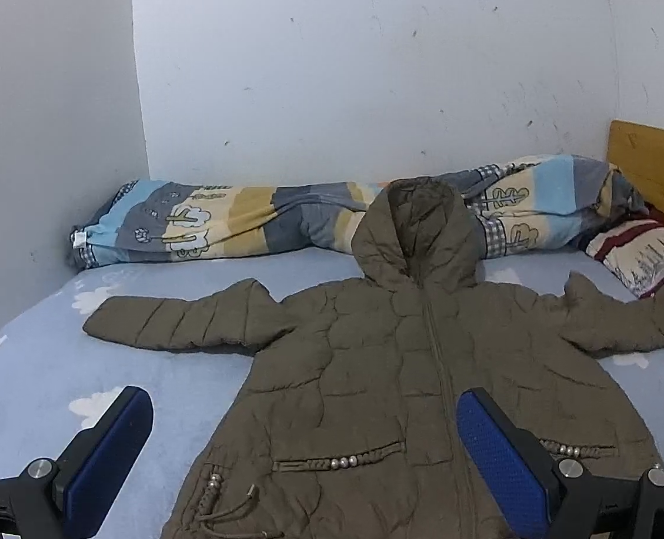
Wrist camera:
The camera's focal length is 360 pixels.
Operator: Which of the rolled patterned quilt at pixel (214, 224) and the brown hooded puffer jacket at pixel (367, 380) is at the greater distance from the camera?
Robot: The rolled patterned quilt.
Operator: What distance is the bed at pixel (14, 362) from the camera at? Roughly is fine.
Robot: 470mm.
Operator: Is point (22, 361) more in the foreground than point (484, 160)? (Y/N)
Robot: Y.
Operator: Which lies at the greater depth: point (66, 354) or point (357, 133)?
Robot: Point (357, 133).
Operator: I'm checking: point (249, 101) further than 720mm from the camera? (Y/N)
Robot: Y.
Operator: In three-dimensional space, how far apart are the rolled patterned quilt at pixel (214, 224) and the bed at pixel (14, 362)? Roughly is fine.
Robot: 593mm.
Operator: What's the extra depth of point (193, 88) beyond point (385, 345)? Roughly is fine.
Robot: 687mm.
